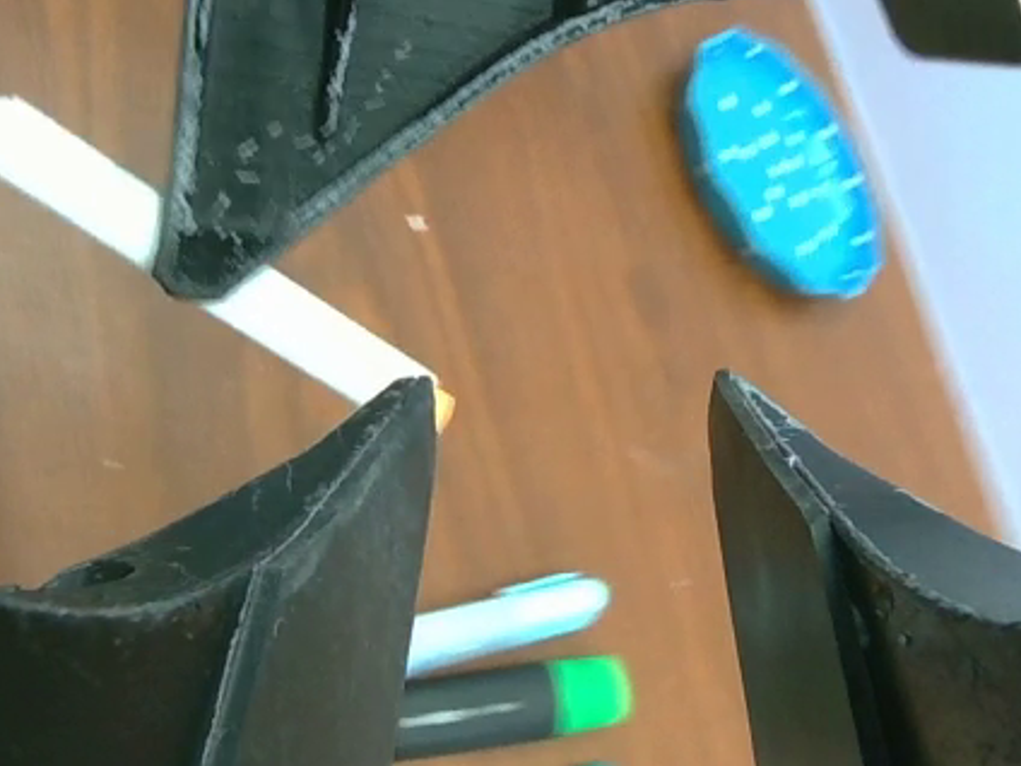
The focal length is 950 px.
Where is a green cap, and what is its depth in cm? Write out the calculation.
Pixel: (593, 697)
Opposite edges: (587, 659), (595, 728)
Apparent span = √((595 − 587)² + (728 − 659)²) = 69 px
True span ≈ 2.5 cm
Distance = focal length × true span ÷ apparent span = 950 × 2.5 ÷ 69 = 34.4 cm
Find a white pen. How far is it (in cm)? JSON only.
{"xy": [15, 143], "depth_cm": 15.1}
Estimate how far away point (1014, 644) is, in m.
0.045
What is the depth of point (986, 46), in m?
0.185
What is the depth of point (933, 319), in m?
0.742
